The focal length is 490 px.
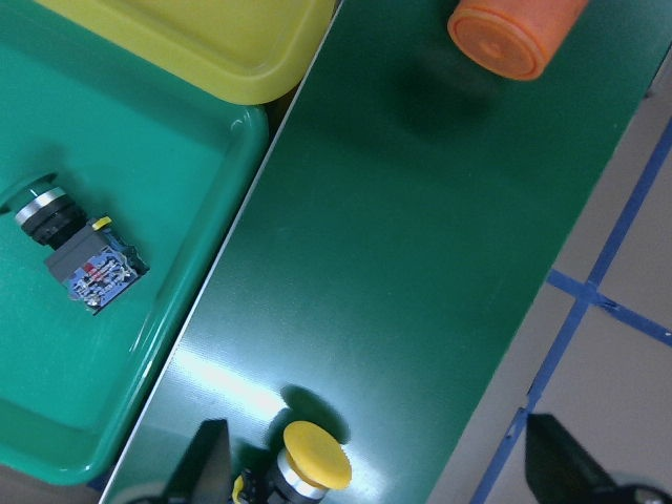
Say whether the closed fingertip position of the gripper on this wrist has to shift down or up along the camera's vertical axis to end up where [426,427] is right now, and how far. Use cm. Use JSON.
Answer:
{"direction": "down", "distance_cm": 3.1}

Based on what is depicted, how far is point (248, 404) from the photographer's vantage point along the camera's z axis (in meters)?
0.24

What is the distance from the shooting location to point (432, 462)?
0.814 ft

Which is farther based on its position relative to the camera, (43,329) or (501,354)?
(43,329)

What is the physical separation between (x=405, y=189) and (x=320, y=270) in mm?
56

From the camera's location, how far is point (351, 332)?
0.24 meters

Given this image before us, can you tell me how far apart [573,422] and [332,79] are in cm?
28.2

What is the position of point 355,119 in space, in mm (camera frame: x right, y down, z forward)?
(8, -61, 225)

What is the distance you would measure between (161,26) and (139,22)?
1.5cm

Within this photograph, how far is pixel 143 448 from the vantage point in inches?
9.28

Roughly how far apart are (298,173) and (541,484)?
155mm

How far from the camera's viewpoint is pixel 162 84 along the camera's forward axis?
27.6 centimetres

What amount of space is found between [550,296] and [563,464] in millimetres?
221

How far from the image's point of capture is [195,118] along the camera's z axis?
28.3 cm

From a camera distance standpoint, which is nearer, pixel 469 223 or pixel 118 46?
pixel 469 223

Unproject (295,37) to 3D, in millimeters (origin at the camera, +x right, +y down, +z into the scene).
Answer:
(-22, -113, 256)

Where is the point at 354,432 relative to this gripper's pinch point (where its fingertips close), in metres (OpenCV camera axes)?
(-0.004, 0.032, 0.083)

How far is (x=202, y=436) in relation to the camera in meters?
0.13

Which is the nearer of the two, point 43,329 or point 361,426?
point 361,426

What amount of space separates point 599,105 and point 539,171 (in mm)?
42

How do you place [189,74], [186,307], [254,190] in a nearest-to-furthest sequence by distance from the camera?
1. [254,190]
2. [189,74]
3. [186,307]

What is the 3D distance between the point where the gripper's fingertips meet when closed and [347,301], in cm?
8.3

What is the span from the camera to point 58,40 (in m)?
0.27

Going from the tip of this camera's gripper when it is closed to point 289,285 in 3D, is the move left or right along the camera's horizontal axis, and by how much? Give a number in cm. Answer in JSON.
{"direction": "left", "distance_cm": 3.5}

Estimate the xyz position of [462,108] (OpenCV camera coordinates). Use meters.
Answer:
(0.058, -0.067, 0.228)

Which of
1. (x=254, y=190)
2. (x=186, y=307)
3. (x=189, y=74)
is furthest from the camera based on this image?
(x=186, y=307)

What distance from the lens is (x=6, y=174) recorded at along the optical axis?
27.7cm
